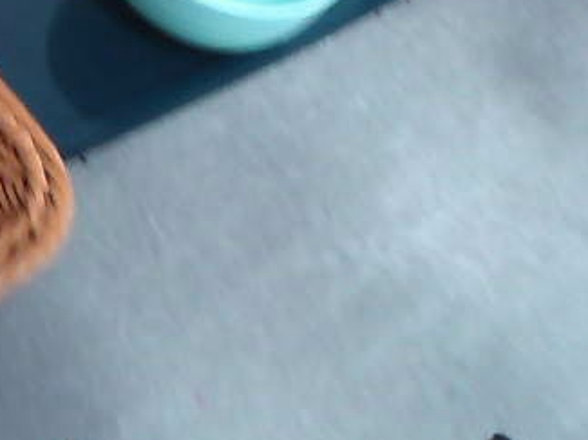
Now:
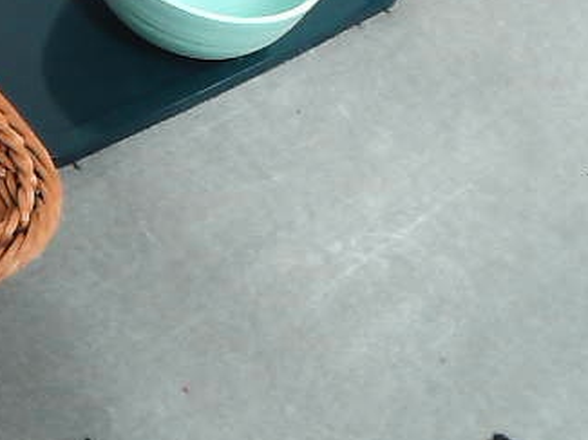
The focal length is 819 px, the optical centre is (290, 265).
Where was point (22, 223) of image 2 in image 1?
[29, 225]
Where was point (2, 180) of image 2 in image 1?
[9, 179]
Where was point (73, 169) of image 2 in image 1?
[80, 162]
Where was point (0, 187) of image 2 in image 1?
[7, 187]
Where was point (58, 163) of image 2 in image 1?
[66, 159]
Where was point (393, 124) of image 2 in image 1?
[411, 117]
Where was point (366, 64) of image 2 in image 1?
[384, 54]
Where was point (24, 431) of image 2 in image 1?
out of view
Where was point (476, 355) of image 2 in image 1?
[496, 360]
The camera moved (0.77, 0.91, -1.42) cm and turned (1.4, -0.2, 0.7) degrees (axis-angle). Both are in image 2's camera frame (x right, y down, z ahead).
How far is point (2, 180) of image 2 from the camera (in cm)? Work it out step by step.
Same point in image 1: (9, 179)
Lens distortion: small
Without the rotation = (9, 179) rotated by (-1.4, 0.2, -0.7) degrees = (12, 203)
Disparity in y = 203 − 180 = 23 px
Pixels from centre = 203 − 265 = -62 px
Depth = (focal length × move down − pixels from centre × move ahead) ÷ disparity = (819 × 0.91 − (-62) × (-1.42)) ÷ 23 = (745.29 − 88.04) ÷ 23 = 657.25 ÷ 23 = 28.6 cm
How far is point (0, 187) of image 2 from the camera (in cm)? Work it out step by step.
Same point in image 1: (7, 187)
Lens distortion: small
Without the rotation = (7, 187) rotated by (-1.4, 0.2, -0.7) degrees = (10, 211)
Disparity in y = 211 − 187 = 24 px
Pixels from centre = 211 − 265 = -54 px
Depth = (focal length × move down − pixels from centre × move ahead) ÷ disparity = (819 × 0.91 − (-54) × (-1.42)) ÷ 24 = (745.29 − 76.68) ÷ 24 = 668.61 ÷ 24 = 27.9 cm
